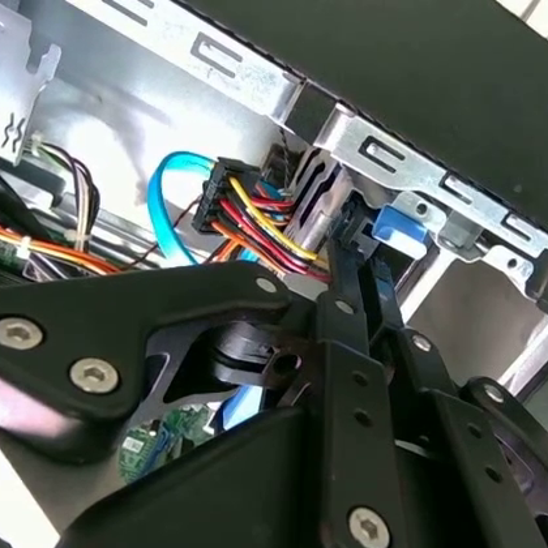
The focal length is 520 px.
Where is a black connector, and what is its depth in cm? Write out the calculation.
Position in the image: (217, 188)
Edges: (203, 233), (243, 163)
Size in pixels = sqrt((243 - 203)^2 + (233 - 163)^2) = 81 px
Physical size: about 2.5 cm
Distance = focal length * physical size / size in pixels = 520 * 2.5 / 81 = 16.0 cm
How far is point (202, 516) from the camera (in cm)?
6.4
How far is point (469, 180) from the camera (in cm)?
13.5
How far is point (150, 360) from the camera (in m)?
0.090
